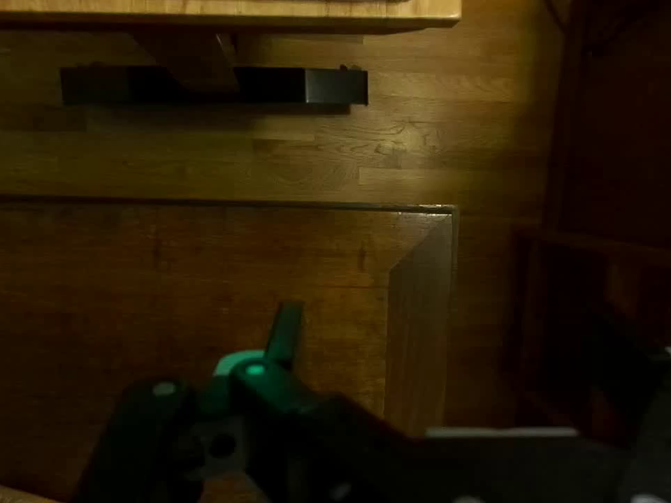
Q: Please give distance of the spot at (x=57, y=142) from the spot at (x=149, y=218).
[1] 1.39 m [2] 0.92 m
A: 2
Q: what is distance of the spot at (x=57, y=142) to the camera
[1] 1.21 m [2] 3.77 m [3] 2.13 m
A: 1
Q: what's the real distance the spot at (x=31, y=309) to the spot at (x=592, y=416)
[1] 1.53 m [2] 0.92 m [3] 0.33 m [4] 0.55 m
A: 2
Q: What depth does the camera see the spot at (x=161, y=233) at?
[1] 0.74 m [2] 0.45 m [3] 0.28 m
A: 2
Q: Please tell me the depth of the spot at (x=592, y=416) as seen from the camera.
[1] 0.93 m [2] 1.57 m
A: 1
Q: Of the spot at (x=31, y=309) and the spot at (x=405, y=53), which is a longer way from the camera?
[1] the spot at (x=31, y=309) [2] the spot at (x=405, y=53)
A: 2
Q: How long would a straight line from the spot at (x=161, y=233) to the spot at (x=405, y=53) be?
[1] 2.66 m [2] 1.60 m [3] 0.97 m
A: 3
